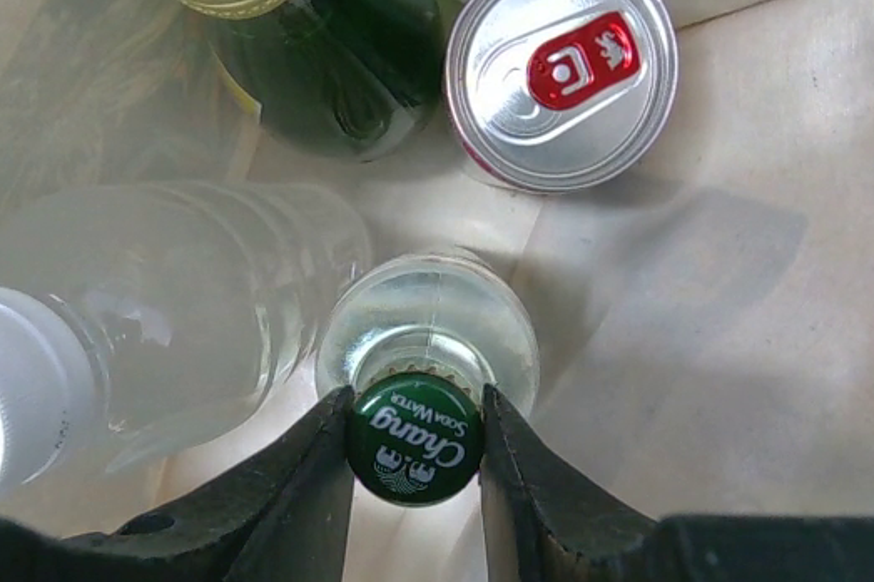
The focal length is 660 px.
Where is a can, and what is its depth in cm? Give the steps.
Position in the image: (564, 44)
Edges: (447, 70), (677, 70)
Span in the image = 677 - 447 = 230 px
Physical span: about 5.1 cm
Distance = focal length * physical span / span in the image = 660 * 5.1 / 230 = 14.6 cm
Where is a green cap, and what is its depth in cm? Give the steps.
Position in the image: (415, 435)
Edges: (415, 373), (415, 504)
Span in the image = 504 - 373 = 131 px
Physical span: about 2.5 cm
Distance = focal length * physical span / span in the image = 660 * 2.5 / 131 = 12.6 cm
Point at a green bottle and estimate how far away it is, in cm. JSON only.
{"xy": [325, 25], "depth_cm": 13.5}
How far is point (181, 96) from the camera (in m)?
0.201
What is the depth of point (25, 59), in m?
0.122
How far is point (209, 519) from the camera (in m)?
0.077
